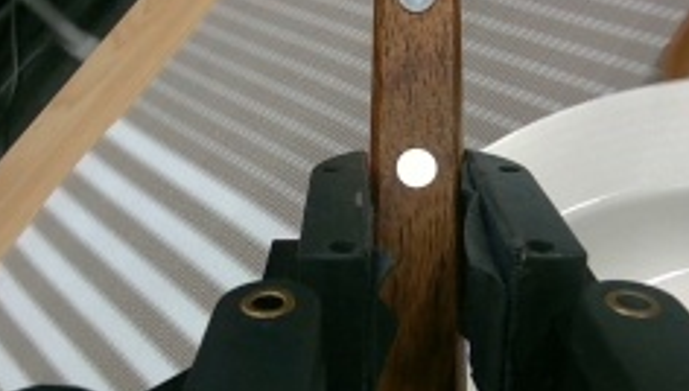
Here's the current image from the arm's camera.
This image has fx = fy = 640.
Say which is nearer to the lens: the wooden handle seen at <413, 246> or the spot at <684, 97>.
wooden handle seen at <413, 246>
In this image, is the spot at <564, 27> over 200mm away from the camera?
Yes
How far is the spot at <345, 284> from me, looking through this camera? Use millimetres. Leave out the unit.
81
Looking at this photo, is the spot at <150, 357> farther from the camera than the spot at <629, 319>?
Yes
what depth is the spot at <386, 100> at
Use millimetres. Leave out the unit.
109
Estimate the distance between the camera and the spot at <413, 363>. Use millimetres. Leave out the unit.
98
how far between the spot at <150, 357> and the wooden handle seen at <413, 246>
Use millimetres. Leave out the unit.
177
